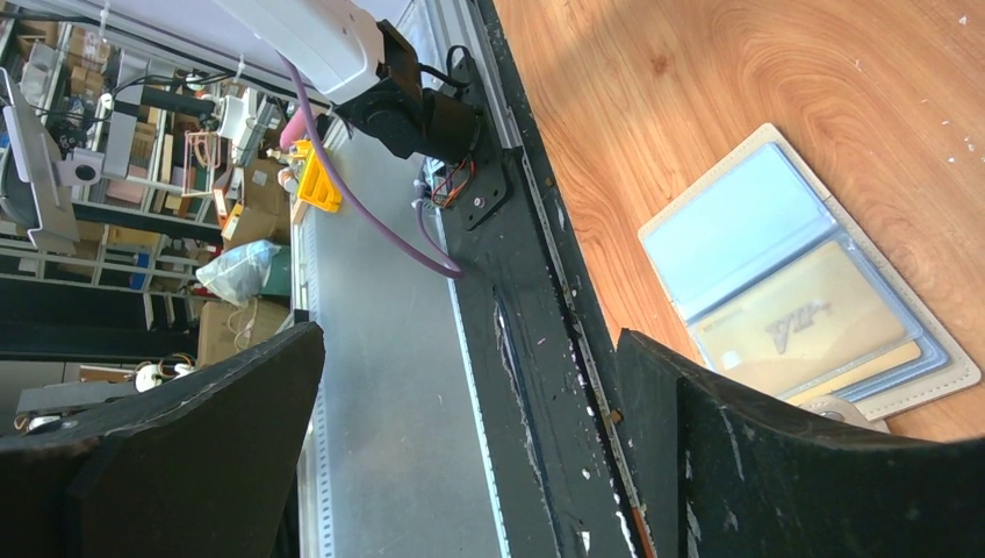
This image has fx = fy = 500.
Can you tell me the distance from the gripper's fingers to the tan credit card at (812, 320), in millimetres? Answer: approximately 194 millimetres
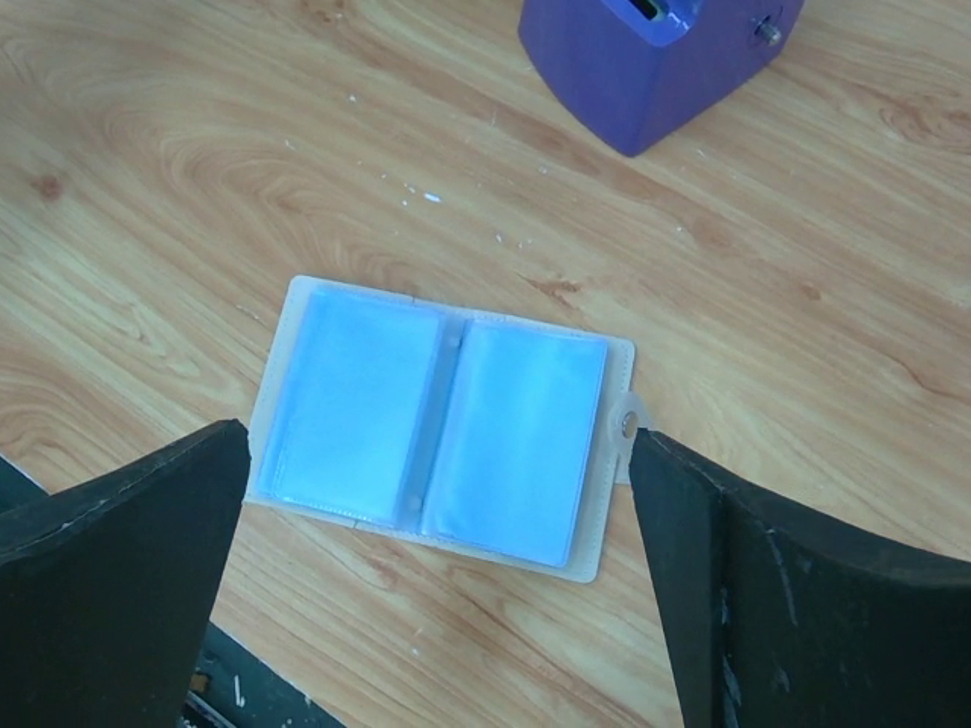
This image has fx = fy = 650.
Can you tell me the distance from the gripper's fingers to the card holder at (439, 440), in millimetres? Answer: approximately 126 millimetres
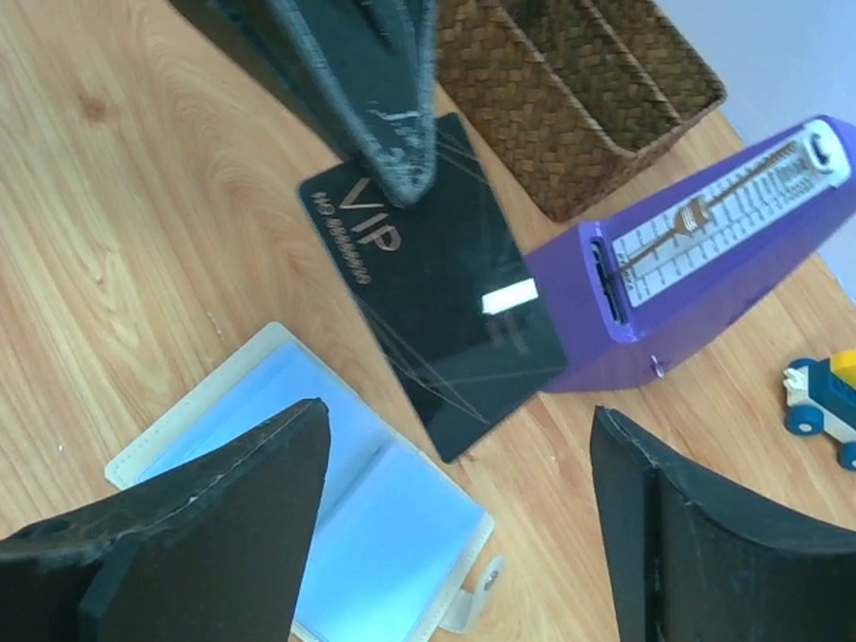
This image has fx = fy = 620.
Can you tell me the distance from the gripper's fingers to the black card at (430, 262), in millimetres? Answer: approximately 42 millimetres
